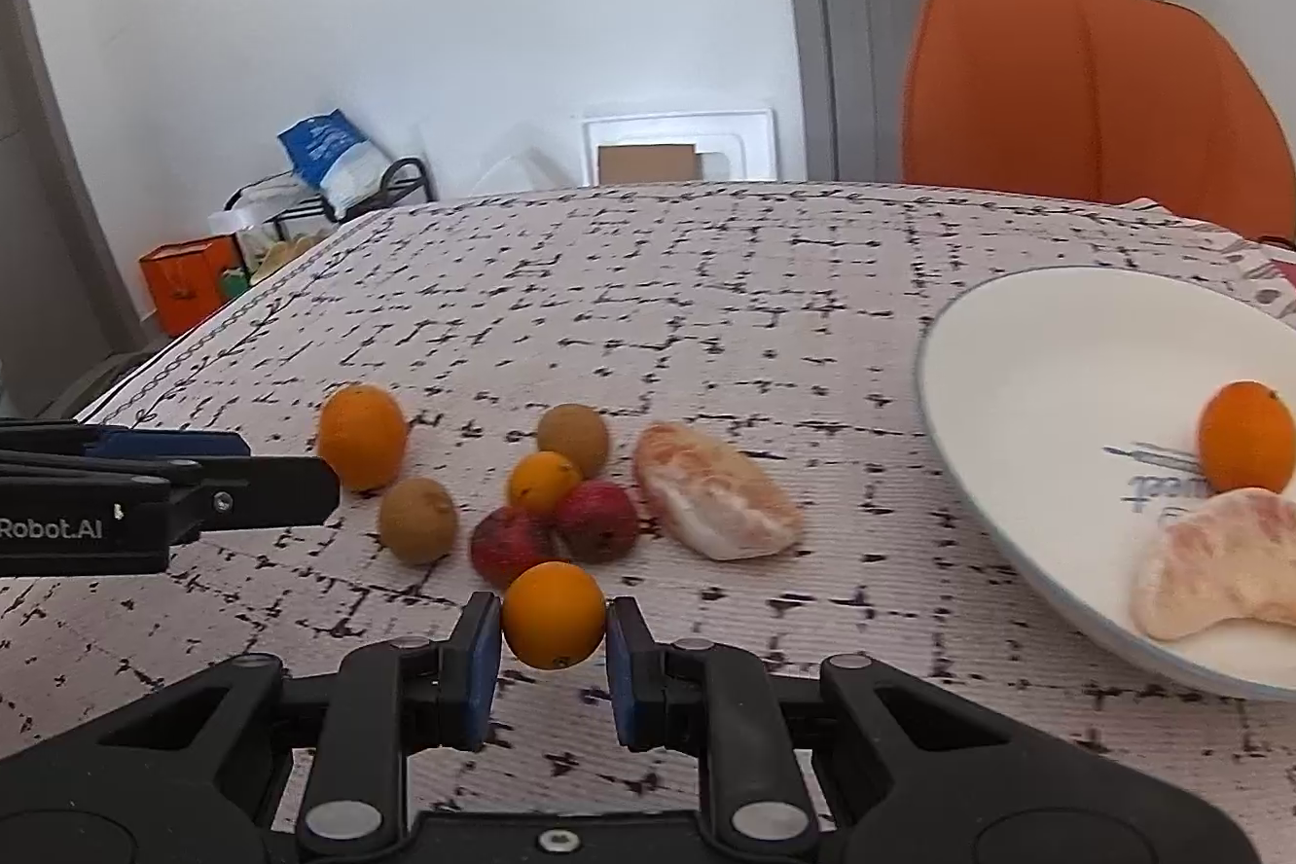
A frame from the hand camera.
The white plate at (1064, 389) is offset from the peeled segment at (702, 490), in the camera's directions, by 14.2 centimetres to the right, 3.2 centimetres up and 1.5 centimetres forward.
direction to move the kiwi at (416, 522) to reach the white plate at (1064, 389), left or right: right
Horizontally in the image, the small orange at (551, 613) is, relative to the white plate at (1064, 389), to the left.
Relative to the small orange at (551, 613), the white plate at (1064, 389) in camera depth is farther.
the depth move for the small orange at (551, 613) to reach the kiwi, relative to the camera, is farther
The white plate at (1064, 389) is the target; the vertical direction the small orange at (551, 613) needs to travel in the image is up.
